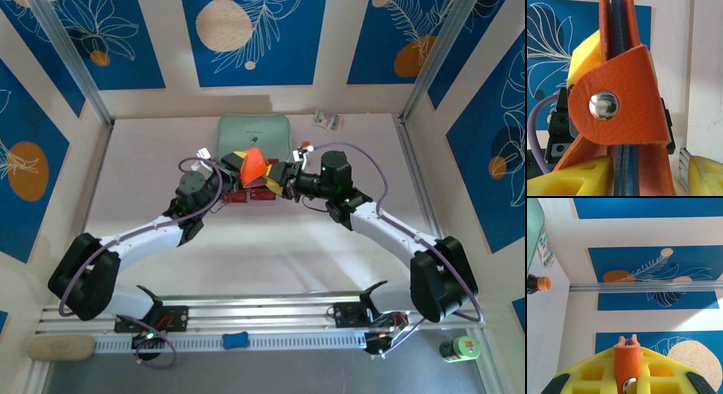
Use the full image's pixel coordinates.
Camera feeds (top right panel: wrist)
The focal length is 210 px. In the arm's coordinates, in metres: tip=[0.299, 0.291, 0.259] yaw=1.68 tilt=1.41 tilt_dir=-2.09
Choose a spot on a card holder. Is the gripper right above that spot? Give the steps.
Card holder: at (621, 99)
Where the gripper would land: (651, 165)
Gap right in the image ≈ 0.023 m (measured in the arm's xy plane; from this camera angle, the point appears left of the landing spot)
Gap up in the image ≈ 0.027 m
Image right, in the arm's axes = (cos(yaw), sin(yaw)) = (cos(1.68), sin(1.68)) = (-0.109, 0.994)
Image up, in the arm's axes = (-sin(yaw), cos(yaw)) = (-0.994, -0.109)
Move = gap right × image right + gap up × image up = 0.023 × (-0.109, 0.994) + 0.027 × (-0.994, -0.109) = (-0.029, 0.020) m
Target = tip + move = (0.299, 0.291) + (-0.029, 0.020) = (0.270, 0.311) m
Length of the move = √((-0.029)² + 0.020²) = 0.035 m
Lined up (within 0.02 m)? 0.035 ≥ 0.02, so no
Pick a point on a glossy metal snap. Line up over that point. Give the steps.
Glossy metal snap: at (603, 105)
Where the gripper would land: (651, 165)
Gap right in the image ≈ 0.024 m (measured in the arm's xy plane; from this camera angle, the point appears left of the landing spot)
Gap up in the image ≈ 0.025 m
Image right, in the arm's axes = (cos(yaw), sin(yaw)) = (cos(1.68), sin(1.68)) = (-0.109, 0.994)
Image up, in the arm's axes = (-sin(yaw), cos(yaw)) = (-0.994, -0.109)
Move = gap right × image right + gap up × image up = 0.024 × (-0.109, 0.994) + 0.025 × (-0.994, -0.109) = (-0.027, 0.021) m
Target = tip + move = (0.299, 0.291) + (-0.027, 0.021) = (0.272, 0.312) m
Length of the move = √((-0.027)² + 0.021²) = 0.034 m
Lined up before the move (within 0.02 m)? 0.034 ≥ 0.02, so no
